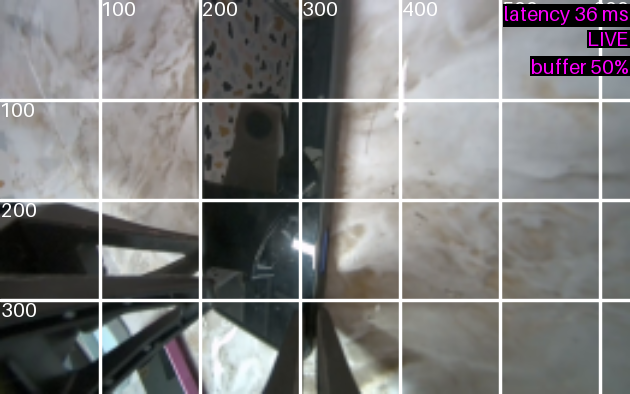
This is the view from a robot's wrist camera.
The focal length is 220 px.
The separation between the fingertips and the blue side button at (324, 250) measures three centimetres.
